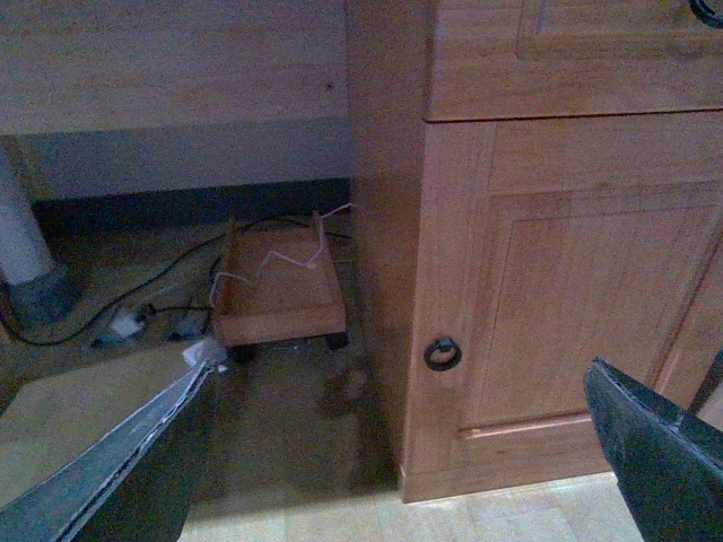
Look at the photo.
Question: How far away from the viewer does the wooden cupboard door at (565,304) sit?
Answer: approx. 47.7 cm

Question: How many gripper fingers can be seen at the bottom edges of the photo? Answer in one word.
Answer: Two

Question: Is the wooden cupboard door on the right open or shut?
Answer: The cupboard door is shut.

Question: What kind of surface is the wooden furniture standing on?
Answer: A light-coloured floor

